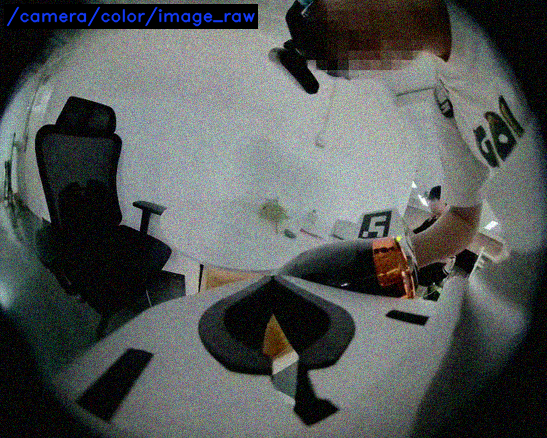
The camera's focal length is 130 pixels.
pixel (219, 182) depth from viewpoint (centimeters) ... 70.7
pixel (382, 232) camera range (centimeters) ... 14.6
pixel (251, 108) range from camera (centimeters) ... 61.2
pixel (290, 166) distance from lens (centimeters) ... 78.3
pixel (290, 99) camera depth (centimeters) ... 63.4
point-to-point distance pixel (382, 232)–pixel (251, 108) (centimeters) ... 84.7
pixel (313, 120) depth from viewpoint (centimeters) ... 71.4
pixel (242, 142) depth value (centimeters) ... 67.2
